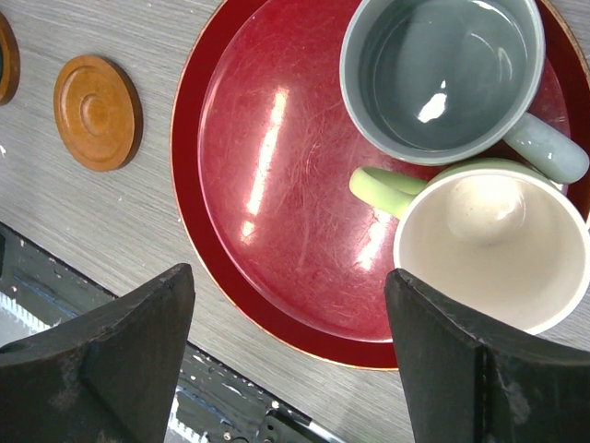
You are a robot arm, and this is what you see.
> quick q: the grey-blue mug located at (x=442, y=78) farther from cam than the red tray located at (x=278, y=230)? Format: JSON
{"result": false}
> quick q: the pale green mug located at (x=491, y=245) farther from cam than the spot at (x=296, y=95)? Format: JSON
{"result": false}
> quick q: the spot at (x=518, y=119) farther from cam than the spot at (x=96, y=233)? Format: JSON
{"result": false}
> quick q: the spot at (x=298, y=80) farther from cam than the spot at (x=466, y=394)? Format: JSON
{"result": true}
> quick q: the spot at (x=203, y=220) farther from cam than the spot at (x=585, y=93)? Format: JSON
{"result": true}
